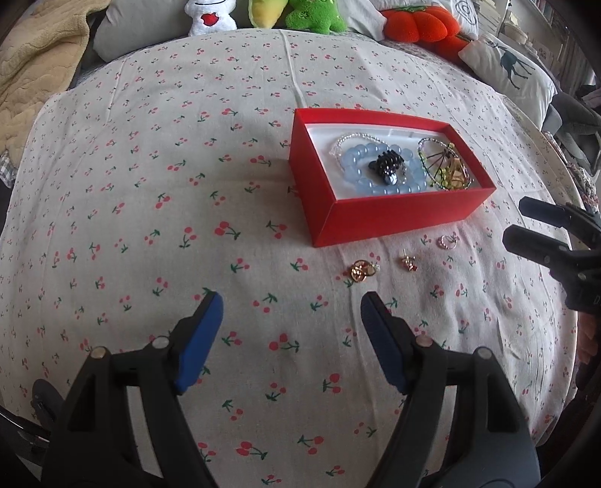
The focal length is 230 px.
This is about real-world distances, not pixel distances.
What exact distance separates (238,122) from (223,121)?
0.017 meters

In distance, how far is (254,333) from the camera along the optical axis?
13.5cm

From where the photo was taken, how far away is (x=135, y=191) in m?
0.165

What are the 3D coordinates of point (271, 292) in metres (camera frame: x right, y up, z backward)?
(-0.018, -0.031, -0.146)

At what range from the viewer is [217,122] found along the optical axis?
0.690ft

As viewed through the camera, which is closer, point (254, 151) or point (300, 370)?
point (300, 370)

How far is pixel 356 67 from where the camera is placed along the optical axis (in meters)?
0.287

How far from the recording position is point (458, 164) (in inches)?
6.35

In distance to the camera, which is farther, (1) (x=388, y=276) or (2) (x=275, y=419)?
(1) (x=388, y=276)

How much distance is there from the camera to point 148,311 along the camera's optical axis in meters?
0.127

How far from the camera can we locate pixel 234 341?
13.0cm

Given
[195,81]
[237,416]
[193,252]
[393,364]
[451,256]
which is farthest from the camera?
[195,81]

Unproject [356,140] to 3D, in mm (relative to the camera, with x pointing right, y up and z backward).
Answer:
(47, 86, -176)

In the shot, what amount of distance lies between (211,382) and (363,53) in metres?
0.491

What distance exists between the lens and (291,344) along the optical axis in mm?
135

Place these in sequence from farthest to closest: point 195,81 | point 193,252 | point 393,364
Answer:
point 195,81 → point 193,252 → point 393,364

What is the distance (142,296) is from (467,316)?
25.3 cm

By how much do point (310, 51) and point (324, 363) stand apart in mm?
419

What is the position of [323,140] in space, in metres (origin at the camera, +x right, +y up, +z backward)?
(0.018, 0.080, -0.167)

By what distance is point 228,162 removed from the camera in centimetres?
18.7

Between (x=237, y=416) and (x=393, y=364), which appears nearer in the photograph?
(x=393, y=364)

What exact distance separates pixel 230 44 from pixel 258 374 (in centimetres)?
43.9

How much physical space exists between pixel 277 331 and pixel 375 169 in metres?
0.130
